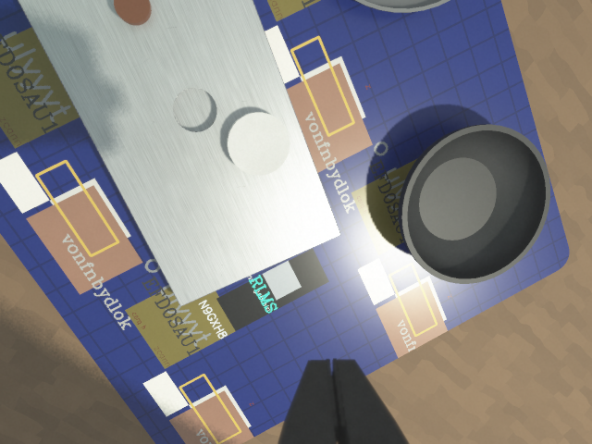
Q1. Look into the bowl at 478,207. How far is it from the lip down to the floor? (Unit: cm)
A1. 2.4

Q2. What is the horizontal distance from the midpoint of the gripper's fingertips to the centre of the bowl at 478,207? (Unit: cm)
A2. 13.6

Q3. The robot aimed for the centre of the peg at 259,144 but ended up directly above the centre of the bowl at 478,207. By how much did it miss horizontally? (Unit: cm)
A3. 14.3

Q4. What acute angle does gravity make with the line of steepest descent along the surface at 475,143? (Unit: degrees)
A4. 53

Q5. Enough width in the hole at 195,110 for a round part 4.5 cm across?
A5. no

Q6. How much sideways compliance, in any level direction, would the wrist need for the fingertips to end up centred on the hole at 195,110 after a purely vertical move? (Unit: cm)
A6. 7.8

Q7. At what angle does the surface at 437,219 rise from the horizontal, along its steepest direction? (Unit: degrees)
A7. 0

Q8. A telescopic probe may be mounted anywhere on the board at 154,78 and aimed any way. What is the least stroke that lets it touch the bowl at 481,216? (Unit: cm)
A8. 3.7

